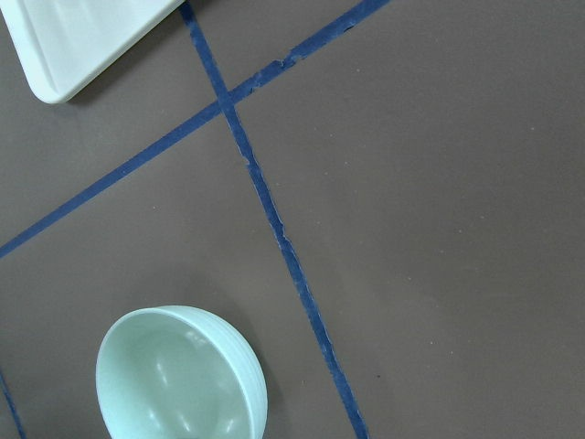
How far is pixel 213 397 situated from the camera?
0.325m

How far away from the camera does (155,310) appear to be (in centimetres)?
27.6

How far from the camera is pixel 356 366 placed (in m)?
0.282

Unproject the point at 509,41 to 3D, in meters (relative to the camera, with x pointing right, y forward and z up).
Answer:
(0.114, 0.223, 0.093)

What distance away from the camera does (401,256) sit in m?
0.261

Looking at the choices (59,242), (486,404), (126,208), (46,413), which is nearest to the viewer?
(486,404)

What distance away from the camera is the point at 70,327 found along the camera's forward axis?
16.01 inches

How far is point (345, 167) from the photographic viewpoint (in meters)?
0.269

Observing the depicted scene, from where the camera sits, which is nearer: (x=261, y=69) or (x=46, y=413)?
(x=261, y=69)

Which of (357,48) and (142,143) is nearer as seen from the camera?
(357,48)

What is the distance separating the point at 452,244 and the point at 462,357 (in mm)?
68

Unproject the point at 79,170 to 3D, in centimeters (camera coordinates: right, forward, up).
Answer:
(-19.1, 37.6, 4.2)

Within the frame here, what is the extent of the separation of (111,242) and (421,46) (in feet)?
0.951

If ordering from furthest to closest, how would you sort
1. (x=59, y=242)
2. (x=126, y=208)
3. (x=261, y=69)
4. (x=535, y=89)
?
(x=59, y=242), (x=126, y=208), (x=261, y=69), (x=535, y=89)

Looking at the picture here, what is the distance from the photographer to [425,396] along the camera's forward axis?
26.5 centimetres

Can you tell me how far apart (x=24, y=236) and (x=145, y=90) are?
0.702ft

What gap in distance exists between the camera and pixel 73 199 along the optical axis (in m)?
0.383

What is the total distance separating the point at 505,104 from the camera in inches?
8.93

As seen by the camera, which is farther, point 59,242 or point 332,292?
point 59,242

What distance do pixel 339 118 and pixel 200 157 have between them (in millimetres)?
112

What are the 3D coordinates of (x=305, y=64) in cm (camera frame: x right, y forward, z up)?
(0.8, 27.2, 9.9)

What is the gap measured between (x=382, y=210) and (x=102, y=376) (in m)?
0.238

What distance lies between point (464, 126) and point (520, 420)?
171mm
